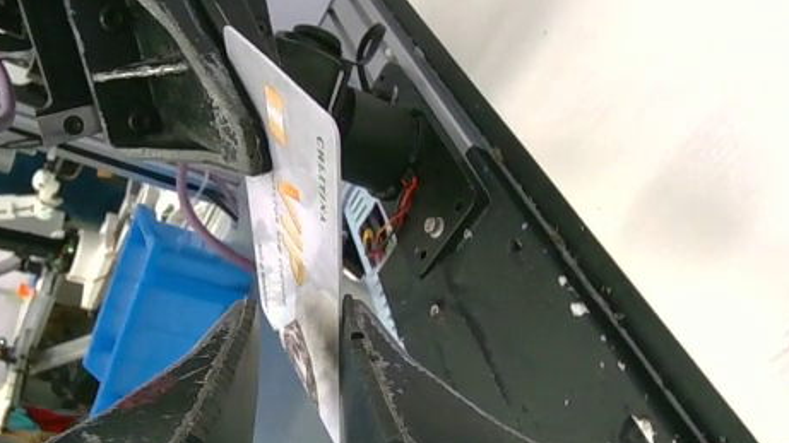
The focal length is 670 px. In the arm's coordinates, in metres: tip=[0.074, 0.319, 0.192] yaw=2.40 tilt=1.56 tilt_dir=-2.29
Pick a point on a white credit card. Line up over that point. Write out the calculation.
White credit card: at (291, 199)
Where the gripper would land: (307, 316)
Gap right in the picture ≈ 0.016 m, after correcting for the viewing angle (in raw pixels, the point is left of the landing spot)
Gap up in the picture ≈ 0.016 m
Picture right, in the arm's axes = (cos(yaw), sin(yaw)) = (cos(2.40), sin(2.40)) = (-0.737, 0.675)
Picture up, in the arm's axes = (-sin(yaw), cos(yaw)) = (-0.675, -0.737)
Move = gap right × picture right + gap up × picture up = 0.016 × (-0.737, 0.675) + 0.016 × (-0.675, -0.737) = (-0.023, -0.001) m
Target = tip + move = (0.074, 0.319) + (-0.023, -0.001) = (0.051, 0.318) m
Length of the move = √((-0.023)² + (-0.001)²) = 0.023 m
Lined up before the move (within 0.02 m)? 0.023 ≥ 0.02, so no
